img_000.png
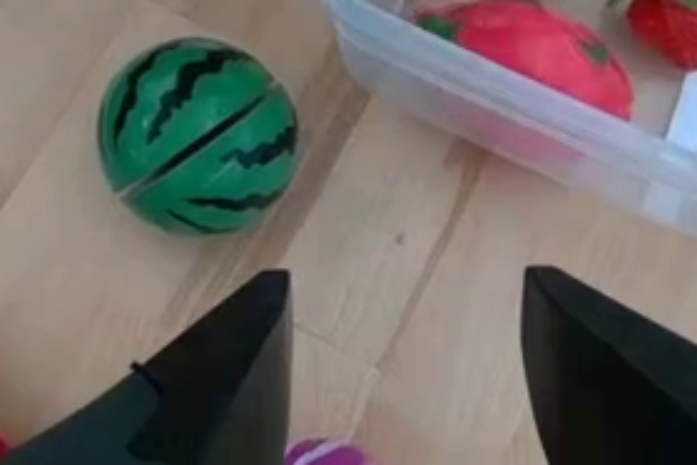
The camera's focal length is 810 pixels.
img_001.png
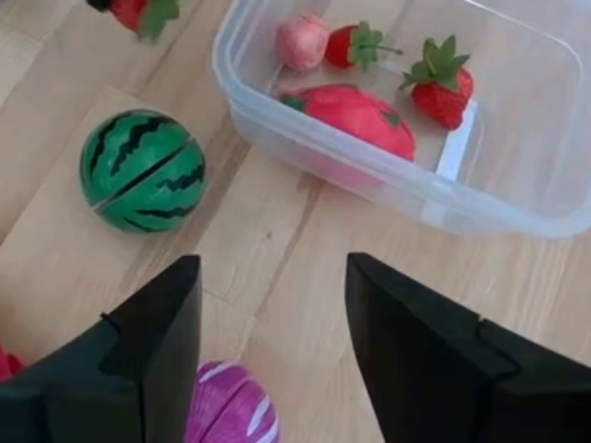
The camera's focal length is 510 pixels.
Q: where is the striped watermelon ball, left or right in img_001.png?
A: Left.
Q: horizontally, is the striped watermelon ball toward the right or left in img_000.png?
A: Left.
